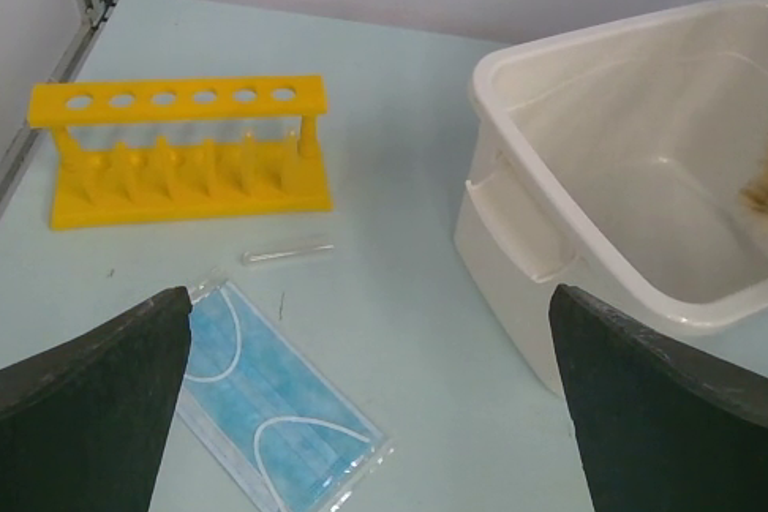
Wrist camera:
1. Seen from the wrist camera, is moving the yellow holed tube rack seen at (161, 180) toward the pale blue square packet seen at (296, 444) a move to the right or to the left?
Right
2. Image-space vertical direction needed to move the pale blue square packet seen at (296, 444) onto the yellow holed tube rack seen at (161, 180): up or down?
Up
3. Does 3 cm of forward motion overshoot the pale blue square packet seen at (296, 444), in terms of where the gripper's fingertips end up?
No
